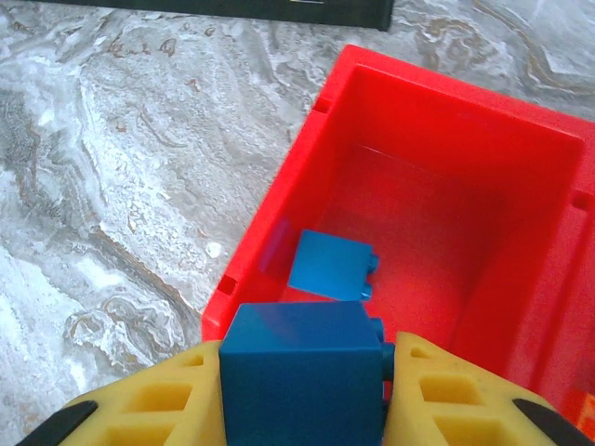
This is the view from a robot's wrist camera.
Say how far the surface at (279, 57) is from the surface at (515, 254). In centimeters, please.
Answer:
About 20.4 centimeters
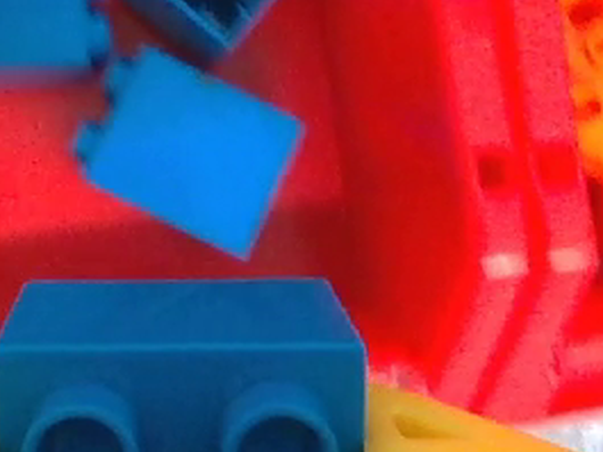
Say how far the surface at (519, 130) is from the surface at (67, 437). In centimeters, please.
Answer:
About 10.2 centimeters
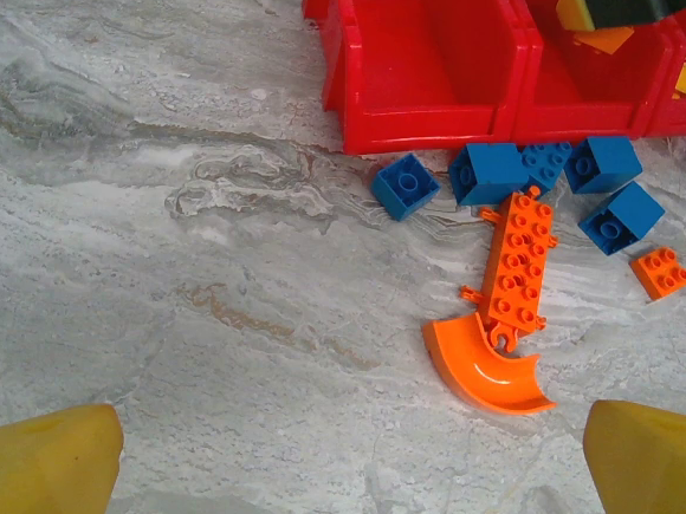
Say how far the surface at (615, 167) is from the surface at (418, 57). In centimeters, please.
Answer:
About 17.2 centimeters
